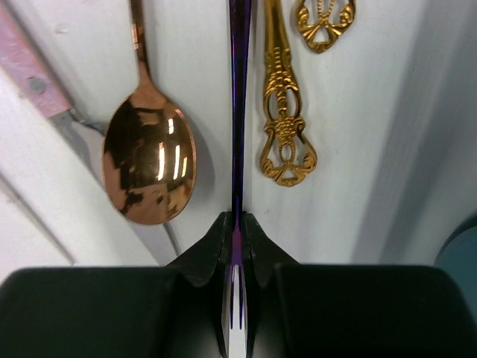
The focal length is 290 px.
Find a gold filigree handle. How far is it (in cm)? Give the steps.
Pixel: (335, 30)
Endpoints: (297, 26), (349, 26)
Size in the image = 349 - 297 = 52 px
Actual size ≈ 1.9 cm
Depth = focal length · actual size / size in the image = 290 · 1.9 / 52 = 10.6 cm
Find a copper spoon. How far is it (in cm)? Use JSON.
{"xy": [150, 169], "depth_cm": 11.3}
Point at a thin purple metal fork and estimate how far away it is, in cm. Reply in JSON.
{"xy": [239, 71], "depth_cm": 10.8}
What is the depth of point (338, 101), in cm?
12.0
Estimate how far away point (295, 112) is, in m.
0.12
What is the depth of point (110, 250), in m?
0.17
